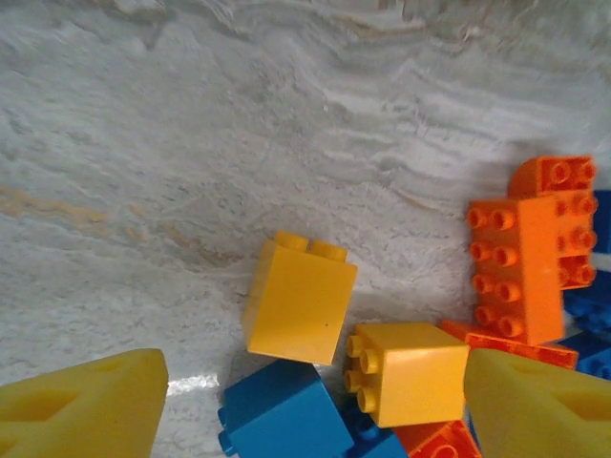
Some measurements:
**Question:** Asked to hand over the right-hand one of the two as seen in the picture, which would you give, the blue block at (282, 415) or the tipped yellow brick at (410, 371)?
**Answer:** The tipped yellow brick.

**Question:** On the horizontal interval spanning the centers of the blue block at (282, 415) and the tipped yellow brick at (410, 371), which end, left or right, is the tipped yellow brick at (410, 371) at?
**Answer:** Right.

